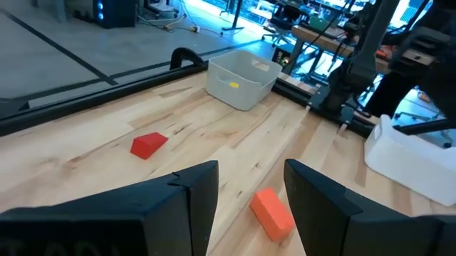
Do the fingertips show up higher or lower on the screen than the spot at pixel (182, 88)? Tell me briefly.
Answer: The fingertips are lower in the image.
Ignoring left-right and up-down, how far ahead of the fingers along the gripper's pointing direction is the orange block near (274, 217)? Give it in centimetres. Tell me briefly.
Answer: The orange block near (274, 217): 14.7 cm.
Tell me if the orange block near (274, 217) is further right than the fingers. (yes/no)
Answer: Yes
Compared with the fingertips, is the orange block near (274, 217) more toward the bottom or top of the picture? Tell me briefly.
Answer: The orange block near (274, 217) is closer to the bottom edge than the fingertips.
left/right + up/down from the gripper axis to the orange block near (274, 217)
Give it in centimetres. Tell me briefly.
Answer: It's 4.7 cm right and 15.4 cm down.
